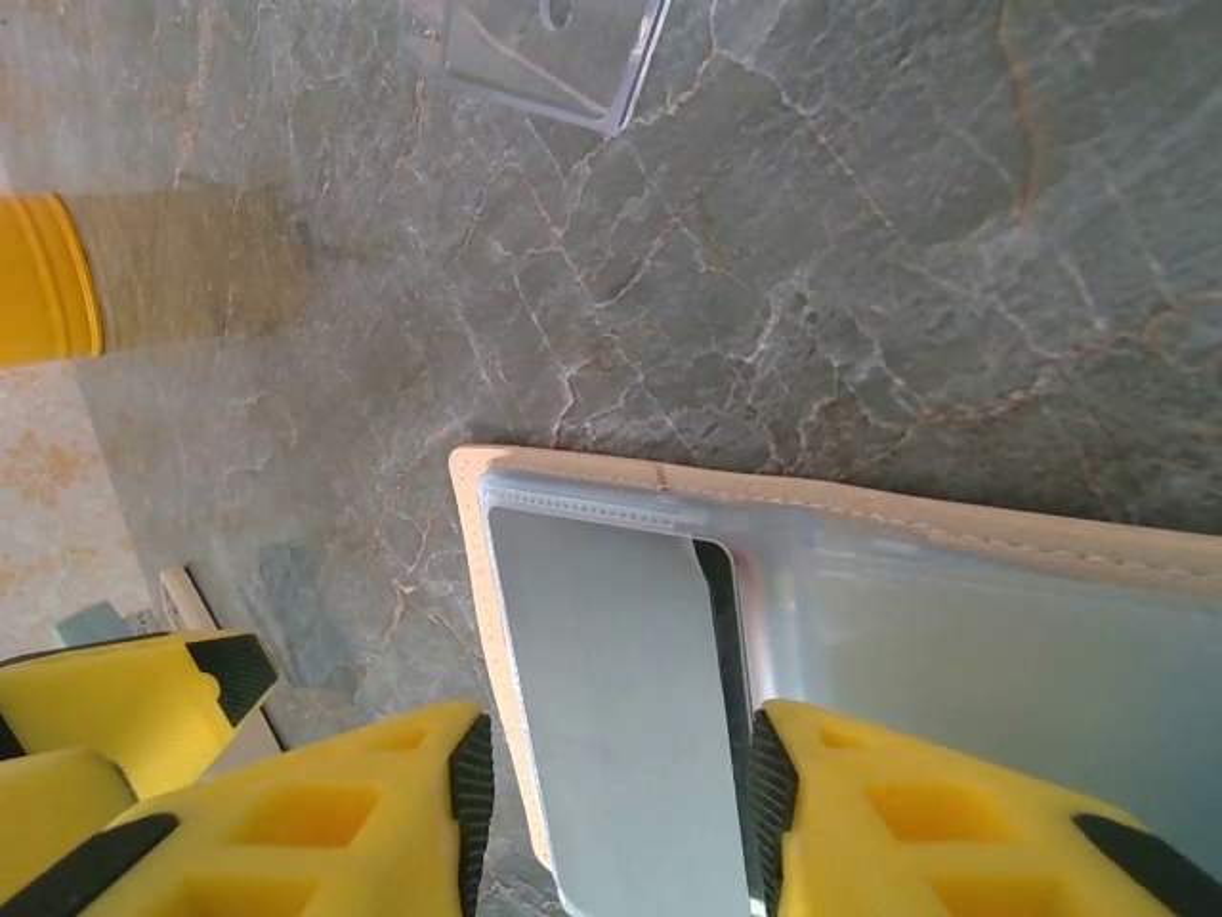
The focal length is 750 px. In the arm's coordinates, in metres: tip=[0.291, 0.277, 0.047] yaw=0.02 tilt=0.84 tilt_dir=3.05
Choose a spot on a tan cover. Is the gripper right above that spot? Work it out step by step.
Tan cover: at (1173, 562)
Where the gripper would land: (738, 657)
Gap right in the picture ~ 0.045 m
Gap up in the picture ~ 0.031 m
Picture right, in the arm's axes = (cos(yaw), sin(yaw)) = (cos(0.02), sin(0.02)) = (1.000, 0.020)
Picture up, in the arm's axes = (-sin(yaw), cos(yaw)) = (-0.020, 1.000)
Move = gap right * picture right + gap up * picture up = 0.045 * (1.000, 0.020) + 0.031 * (-0.020, 1.000) = (0.044, 0.032) m
New position = tip + move = (0.291, 0.277) + (0.044, 0.032) = (0.335, 0.309) m
Length of the move = sqrt(0.044**2 + 0.032**2) = 0.054 m
Lined up (within 0.02 m)? 0.054 >= 0.02, so no
